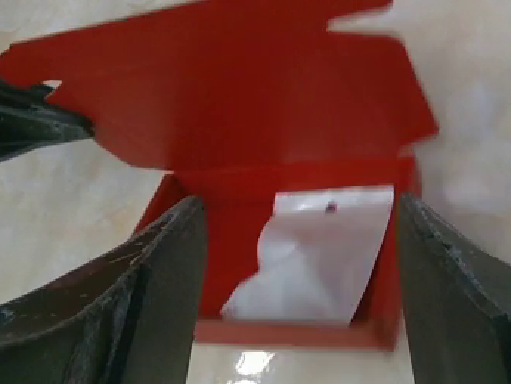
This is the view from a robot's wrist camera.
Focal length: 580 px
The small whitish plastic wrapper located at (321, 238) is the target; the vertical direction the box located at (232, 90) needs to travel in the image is down.
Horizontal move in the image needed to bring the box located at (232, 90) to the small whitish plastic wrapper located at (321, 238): right.
